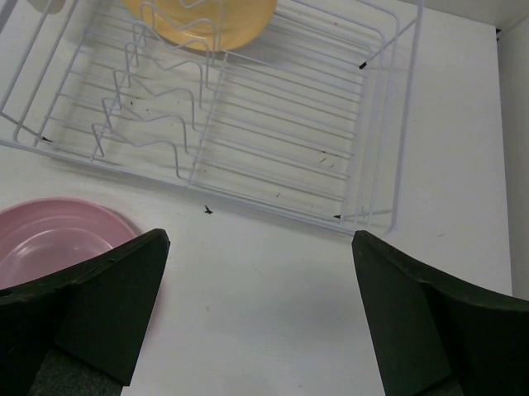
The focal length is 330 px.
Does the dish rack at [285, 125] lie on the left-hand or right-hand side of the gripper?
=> Right for the dish rack at [285, 125].
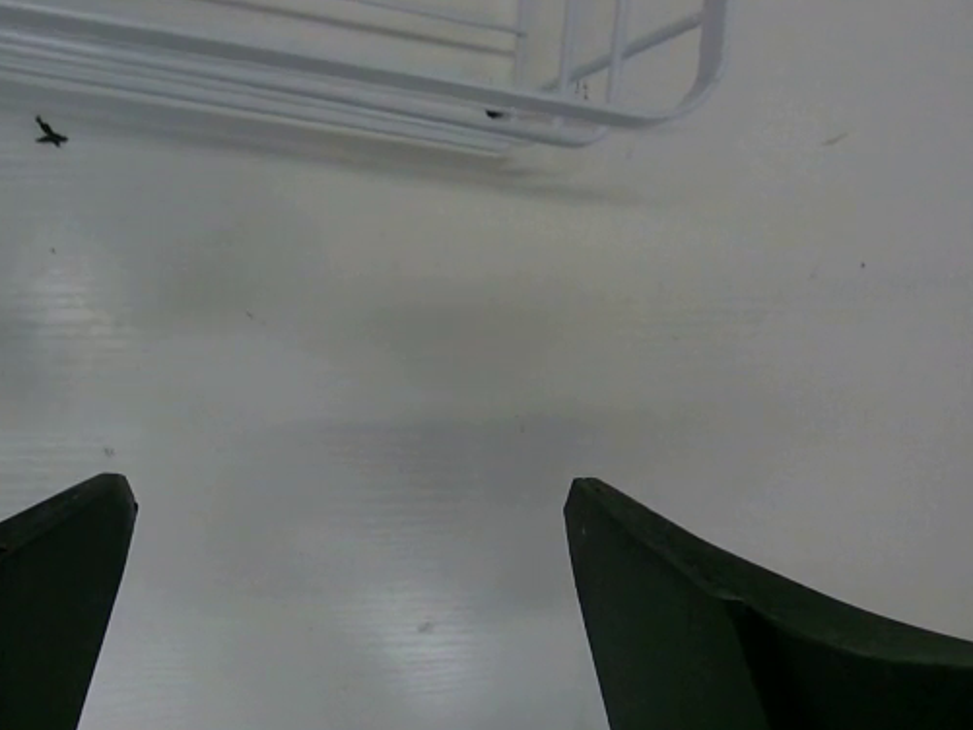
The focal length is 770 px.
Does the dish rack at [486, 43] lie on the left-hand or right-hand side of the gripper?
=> Right for the dish rack at [486, 43].
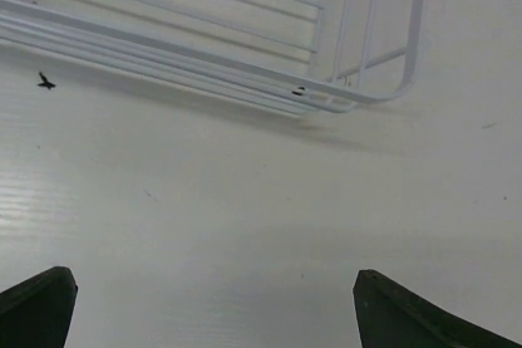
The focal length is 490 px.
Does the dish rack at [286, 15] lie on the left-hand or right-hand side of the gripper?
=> Right for the dish rack at [286, 15].
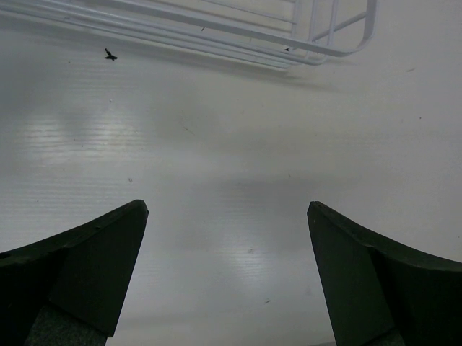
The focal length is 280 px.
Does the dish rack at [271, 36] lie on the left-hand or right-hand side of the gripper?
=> Right for the dish rack at [271, 36].
